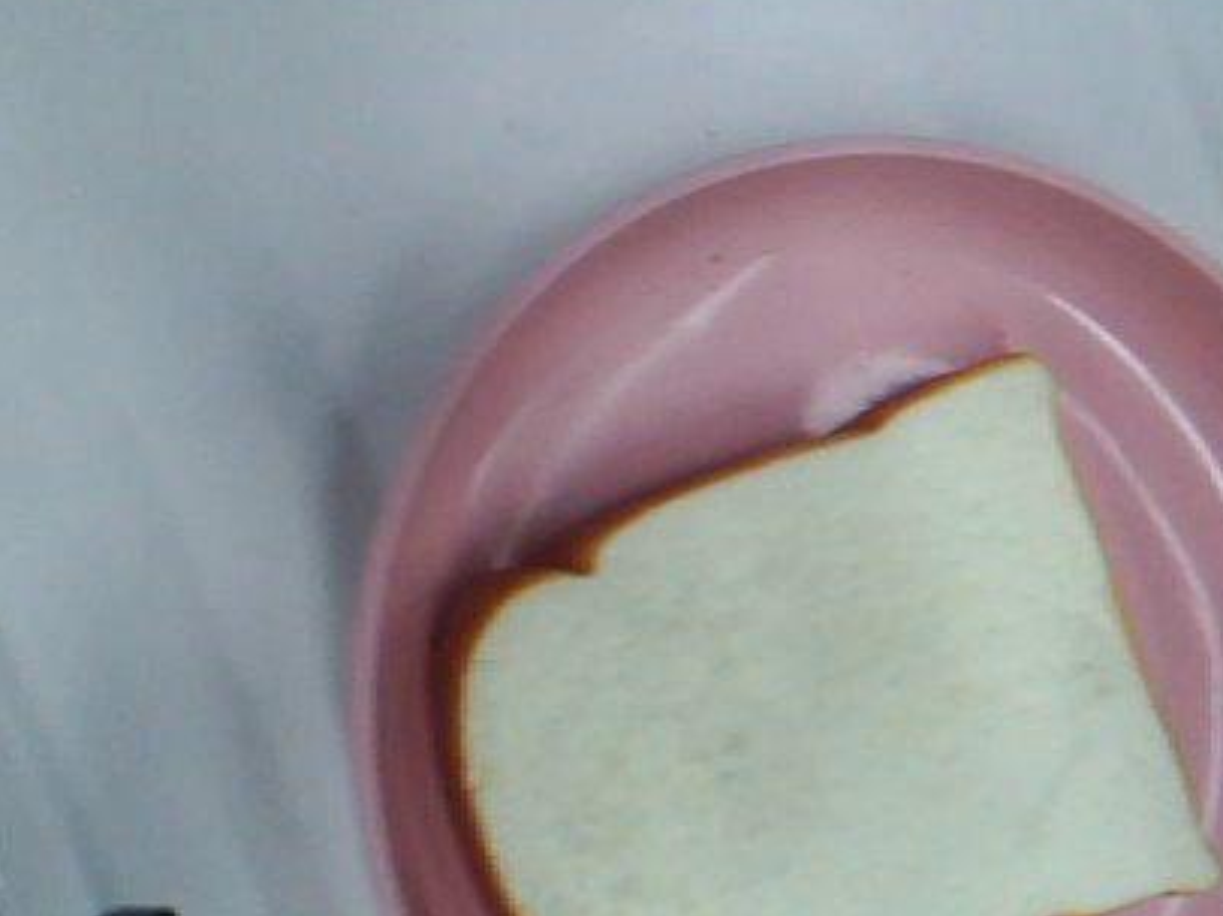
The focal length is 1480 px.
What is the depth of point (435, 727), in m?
0.251
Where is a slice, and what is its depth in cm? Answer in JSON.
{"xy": [811, 727], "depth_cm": 25.9}
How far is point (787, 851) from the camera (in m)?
0.258
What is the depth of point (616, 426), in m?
0.270
